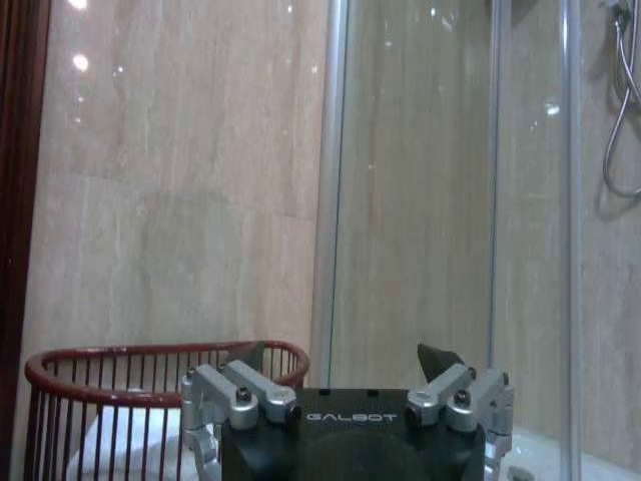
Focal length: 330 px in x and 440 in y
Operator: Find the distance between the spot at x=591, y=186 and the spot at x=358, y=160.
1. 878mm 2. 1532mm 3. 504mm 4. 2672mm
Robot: 1
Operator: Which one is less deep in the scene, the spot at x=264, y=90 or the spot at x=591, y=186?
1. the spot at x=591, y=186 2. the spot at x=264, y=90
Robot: 2
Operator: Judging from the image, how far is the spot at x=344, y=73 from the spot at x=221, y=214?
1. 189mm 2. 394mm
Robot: 2
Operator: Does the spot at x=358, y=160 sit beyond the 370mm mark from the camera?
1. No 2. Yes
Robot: 2
